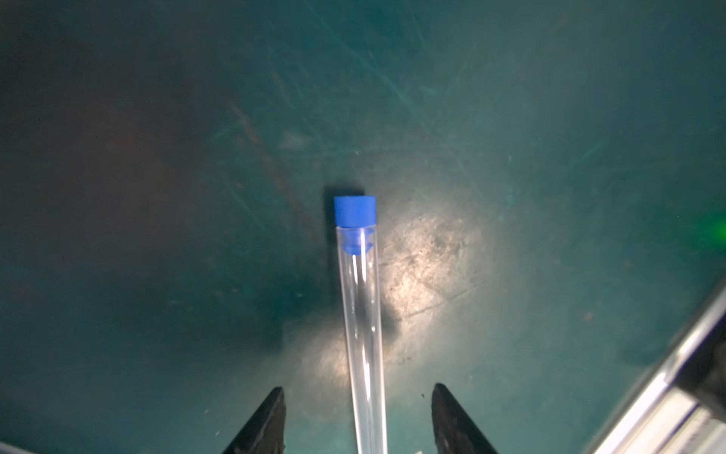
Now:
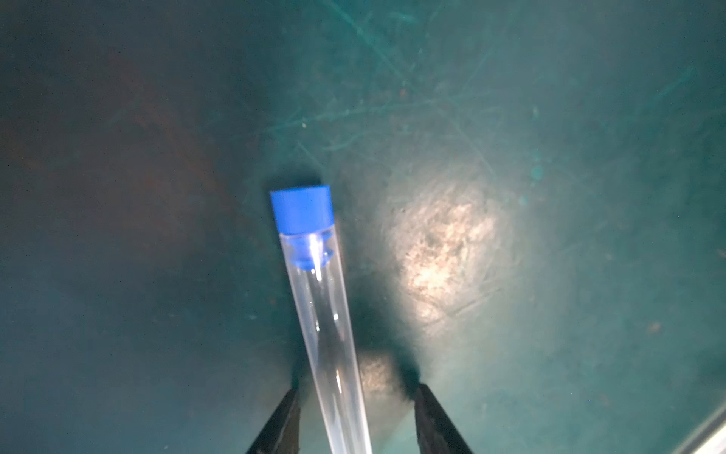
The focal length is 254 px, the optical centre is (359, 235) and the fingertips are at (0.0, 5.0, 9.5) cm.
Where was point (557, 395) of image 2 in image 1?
[524, 368]
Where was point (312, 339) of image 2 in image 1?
[351, 312]
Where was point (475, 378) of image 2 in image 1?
[465, 352]
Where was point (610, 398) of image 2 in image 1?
[561, 372]
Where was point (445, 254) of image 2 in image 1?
[447, 252]
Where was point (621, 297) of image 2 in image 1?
[565, 292]
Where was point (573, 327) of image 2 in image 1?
[534, 314]
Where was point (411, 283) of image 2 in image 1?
[422, 274]
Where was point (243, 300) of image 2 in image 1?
[294, 281]
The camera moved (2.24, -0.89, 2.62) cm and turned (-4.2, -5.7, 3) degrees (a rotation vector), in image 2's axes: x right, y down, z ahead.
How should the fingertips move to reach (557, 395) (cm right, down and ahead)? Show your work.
In image 1: (524, 368)
Lens distortion: small
Corrected for the turn = (524, 368) rotated by (4.2, 5.7, -3) degrees = (562, 344)
Shift in y = 344 - 395 = -51 px
Pixels from centre = 344 - 235 = 109 px
Depth = (focal length · move down - pixels from centre · move ahead) / shift = (254 · (-0.89) - 109 · 2.62) / (-51) = (-226.06 - 285.58) / (-51) = -511.64 / (-51) = 10.0 cm
Right of the camera ≈ 7.8 cm
Down from the camera ≈ 5.9 cm
From the fingertips = (right, down, depth) - fingertips = (7.8, 5.9, 10.0) - (0.0, 5.0, 9.5) = (7.8, 0.9, 0.5) cm
If I closed now, would that point be between the fingertips? no
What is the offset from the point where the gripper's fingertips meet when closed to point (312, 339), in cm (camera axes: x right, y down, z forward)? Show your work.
In image 1: (351, 312)
Lens distortion: small
Corrected for the turn = (351, 312) rotated by (4.2, 5.7, -3) degrees = (380, 292)
Shift in x = 380 - 312 = 68 px
Pixels from centre = 380 - 359 = 21 px
Depth = (focal length · move right - pixels from centre · move ahead) / shift = (254 · 2.24 - 21 · 2.62) / 68 = (568.96 - 55.02) / 68 = 513.94 / 68 = 7.6 cm
Right of the camera ≈ -1.4 cm
Down from the camera ≈ 2.9 cm
From the fingertips = (right, down, depth) - fingertips = (-1.4, 2.9, 7.6) - (0.0, 5.0, 9.5) = (-1.4, -2.1, -1.9) cm
If I closed now, would that point be between the fingertips? no
